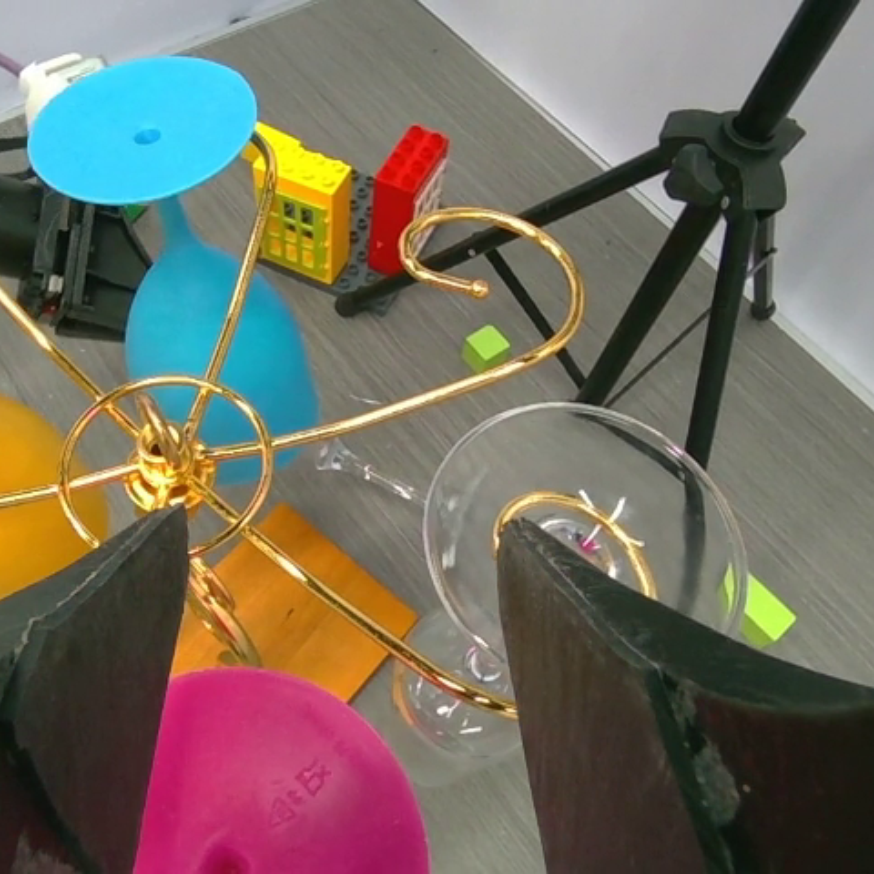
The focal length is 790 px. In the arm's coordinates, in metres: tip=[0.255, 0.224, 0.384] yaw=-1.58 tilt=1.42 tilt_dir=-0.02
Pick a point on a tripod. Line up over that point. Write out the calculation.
Tripod: pixel (720, 150)
Spot straight below the gripper: (313, 783)
Error right in the image: about 0.174 m
Error up in the image: about 0.233 m
Image right, in the arm's axes = (cos(yaw), sin(yaw)) = (cos(-1.58), sin(-1.58)) = (-0.009, -1.000)
Image up, in the arm's axes = (-sin(yaw), cos(yaw)) = (1.000, -0.009)
Move = error right * image right + error up * image up = 0.174 * (-0.009, -1.000) + 0.233 * (1.000, -0.009) = (0.231, -0.176) m
Goal = tip + move = (0.255, 0.224) + (0.231, -0.176) = (0.486, 0.048) m
Distance to move = sqrt(0.231^2 + (-0.176)^2) = 0.290 m
Lined up before the move (within 0.02 m)? 0.290 >= 0.02, so no
